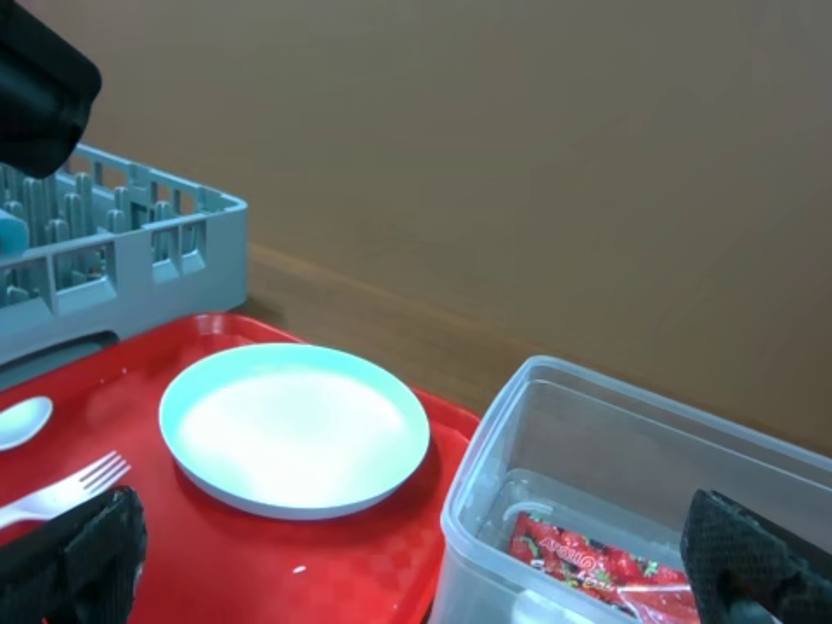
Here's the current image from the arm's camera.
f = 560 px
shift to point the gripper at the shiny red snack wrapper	Right by 4.8 in, down by 8.0 in
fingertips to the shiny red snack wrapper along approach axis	6.1 in
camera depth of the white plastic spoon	13.5 in
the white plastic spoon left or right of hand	Left
